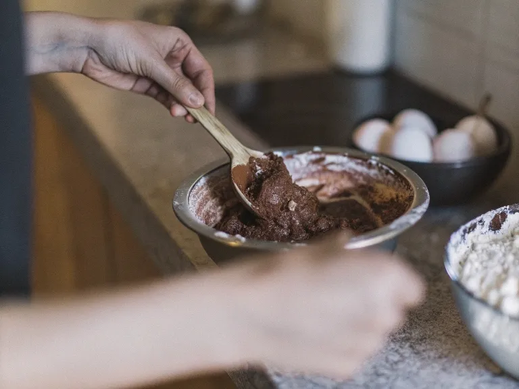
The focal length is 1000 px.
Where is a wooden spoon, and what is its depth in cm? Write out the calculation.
Pixel: (232, 151)
Edges: (203, 107), (256, 213)
Size in pixels = √((256 − 203)² + (213 − 107)²) = 119 px
True size ≈ 11.2 cm
Depth = focal length × true size ÷ size in pixels = 1000 × 11.2 ÷ 119 = 94.1 cm
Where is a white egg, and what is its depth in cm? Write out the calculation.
Pixel: (409, 145)
Edges: (386, 142), (432, 148)
Size in pixels = √((432 − 386)² + (148 − 142)²) = 46 px
True size ≈ 4.7 cm
Depth = focal length × true size ÷ size in pixels = 1000 × 4.7 ÷ 46 = 102.2 cm
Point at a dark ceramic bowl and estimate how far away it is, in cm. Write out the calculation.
Pixel: (457, 173)
Edges: (351, 144), (500, 173)
Size in pixels = √((500 − 351)² + (173 − 144)²) = 152 px
True size ≈ 15.3 cm
Depth = focal length × true size ÷ size in pixels = 1000 × 15.3 ÷ 152 = 100.7 cm
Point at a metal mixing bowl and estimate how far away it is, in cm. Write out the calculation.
Pixel: (252, 246)
Edges: (181, 221), (428, 201)
Size in pixels = √((428 − 181)² + (221 − 201)²) = 248 px
True size ≈ 20.9 cm
Depth = focal length × true size ÷ size in pixels = 1000 × 20.9 ÷ 248 = 84.3 cm
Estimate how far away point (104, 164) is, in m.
1.27
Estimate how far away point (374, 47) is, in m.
1.44
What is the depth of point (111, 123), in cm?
136.1
